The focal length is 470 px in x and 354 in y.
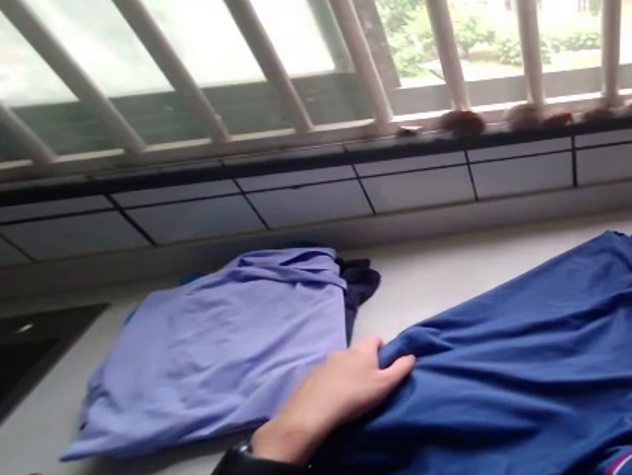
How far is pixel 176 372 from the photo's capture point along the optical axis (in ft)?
1.813

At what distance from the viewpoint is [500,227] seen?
0.700 meters

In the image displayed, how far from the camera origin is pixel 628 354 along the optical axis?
1.247 feet

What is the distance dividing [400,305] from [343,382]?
1.000 ft

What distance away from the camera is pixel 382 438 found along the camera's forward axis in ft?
1.260

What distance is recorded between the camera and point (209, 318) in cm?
61.9

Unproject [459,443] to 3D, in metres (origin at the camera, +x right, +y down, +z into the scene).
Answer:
(0.105, 0.221, 0.364)

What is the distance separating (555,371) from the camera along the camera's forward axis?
392mm

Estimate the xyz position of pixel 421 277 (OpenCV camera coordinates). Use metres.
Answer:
(0.146, 0.078, 0.703)

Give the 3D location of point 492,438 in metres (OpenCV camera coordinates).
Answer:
(0.132, 0.218, 0.358)

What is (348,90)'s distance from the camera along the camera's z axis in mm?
613

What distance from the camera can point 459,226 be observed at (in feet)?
2.293

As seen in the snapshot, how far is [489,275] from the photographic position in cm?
66.6
